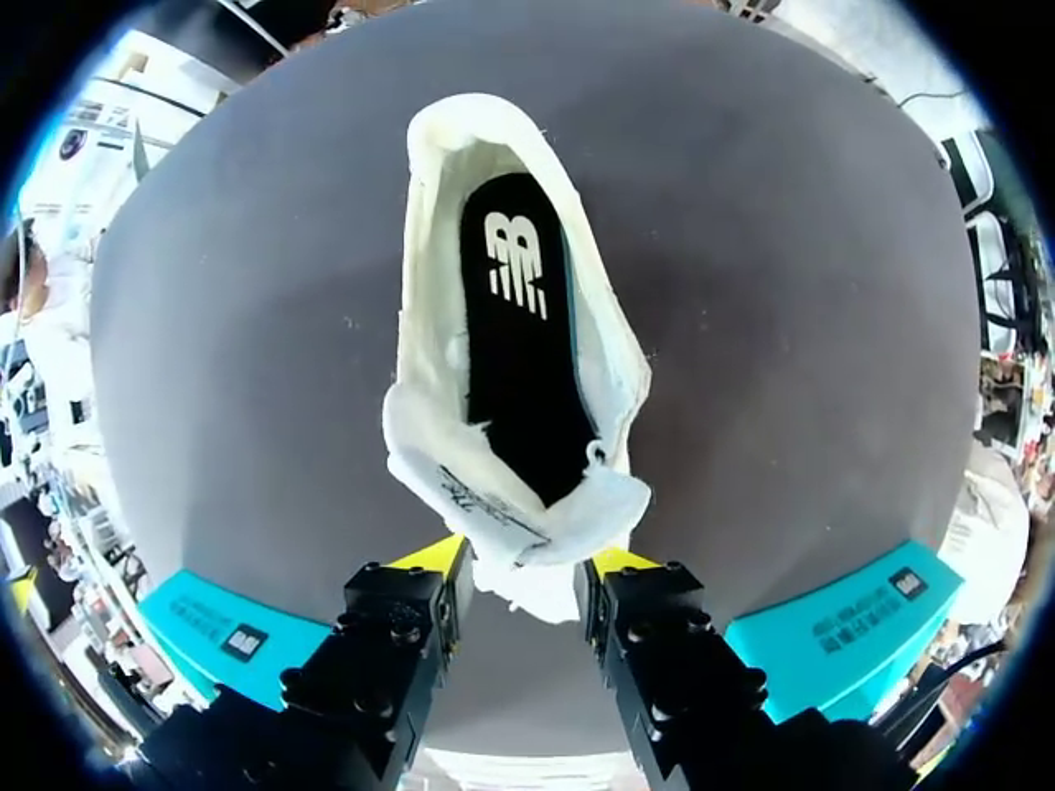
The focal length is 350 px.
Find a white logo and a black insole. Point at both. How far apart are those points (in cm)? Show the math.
White logo: pixel (515, 266), depth ≈ 16.8 cm
Black insole: pixel (520, 371), depth ≈ 18.0 cm
Offset across the image ≈ 5.3 cm
Depth offset = 18.0 - 16.8 = 1.2 cm
Straight-line distance = √(offset across the image² + depth offset²) = √(5.3² + 1.2²) = 5.4 cm
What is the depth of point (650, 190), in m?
0.190
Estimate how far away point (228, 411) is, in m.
0.241
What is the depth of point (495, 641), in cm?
26.5
